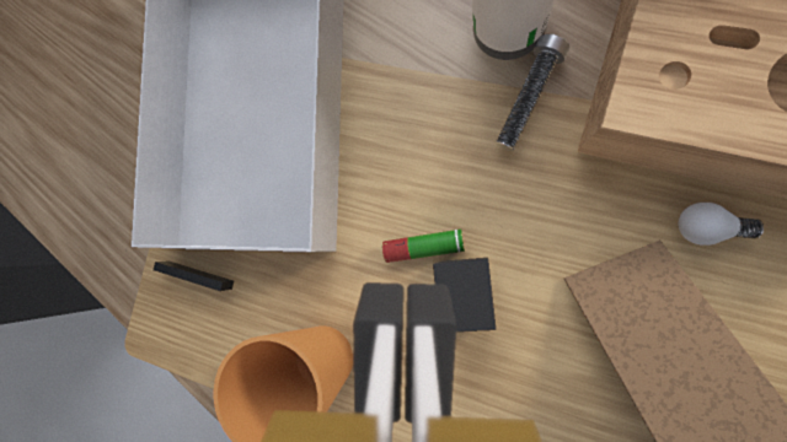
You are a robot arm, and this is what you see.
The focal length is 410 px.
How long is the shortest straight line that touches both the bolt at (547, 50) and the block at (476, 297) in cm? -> 8.5
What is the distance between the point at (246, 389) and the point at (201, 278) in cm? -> 12.0
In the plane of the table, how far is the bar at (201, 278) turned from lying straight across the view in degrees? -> 14
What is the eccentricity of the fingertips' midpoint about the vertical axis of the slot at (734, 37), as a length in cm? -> 22.0
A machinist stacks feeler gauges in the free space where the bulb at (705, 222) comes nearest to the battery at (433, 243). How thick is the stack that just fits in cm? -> 15.1
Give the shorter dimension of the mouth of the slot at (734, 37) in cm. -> 1.2
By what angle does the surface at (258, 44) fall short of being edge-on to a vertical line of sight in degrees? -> 90
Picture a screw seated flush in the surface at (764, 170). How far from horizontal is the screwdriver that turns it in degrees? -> 0
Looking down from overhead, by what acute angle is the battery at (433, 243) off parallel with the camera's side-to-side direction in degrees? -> 9
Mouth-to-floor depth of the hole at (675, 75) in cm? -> 0.5
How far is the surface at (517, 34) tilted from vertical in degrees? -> 0
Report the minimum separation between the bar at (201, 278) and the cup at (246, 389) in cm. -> 7.7
